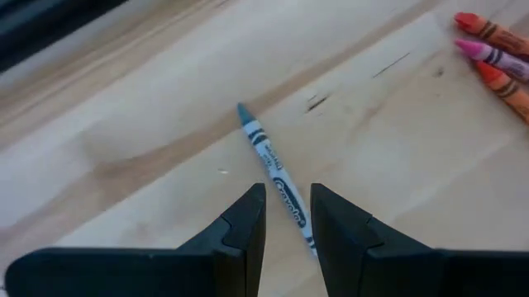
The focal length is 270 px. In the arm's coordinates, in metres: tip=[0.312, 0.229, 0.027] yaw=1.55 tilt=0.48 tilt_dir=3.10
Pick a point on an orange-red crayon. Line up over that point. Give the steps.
Orange-red crayon: at (500, 82)
Spot straight below the gripper: (284, 194)
Offset right in the image ≈ 0.120 m
Offset up in the image ≈ 0.062 m
Image right, in the arm's axes = (cos(yaw), sin(yaw)) = (cos(1.55), sin(1.55)) = (0.021, 1.000)
Image up, in the arm's axes = (-sin(yaw), cos(yaw)) = (-1.000, 0.021)
Move = offset right * image right + offset up * image up = 0.120 * (0.021, 1.000) + 0.062 * (-1.000, 0.021) = (-0.059, 0.121) m
Target = tip + move = (0.312, 0.229) + (-0.059, 0.121) = (0.253, 0.350) m
Length of the move = sqrt((-0.059)^2 + 0.121^2) = 0.135 m
Lined up before the move (within 0.02 m)? 0.135 >= 0.02, so no
